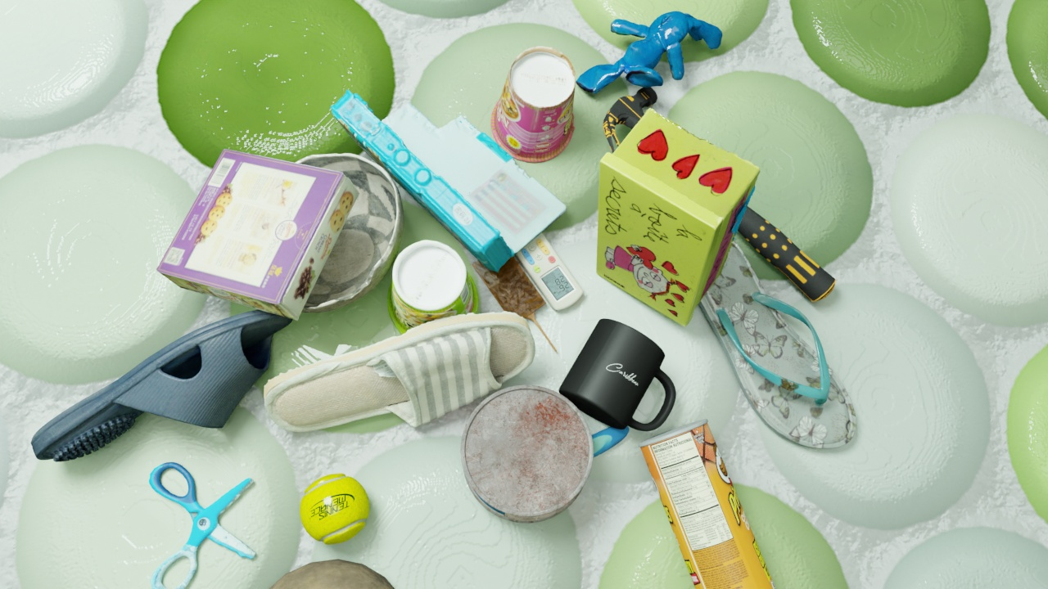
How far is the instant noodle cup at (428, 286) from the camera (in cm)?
76.4
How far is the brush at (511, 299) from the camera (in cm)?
81.2
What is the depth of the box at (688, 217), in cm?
73.0
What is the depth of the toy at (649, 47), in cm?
86.2
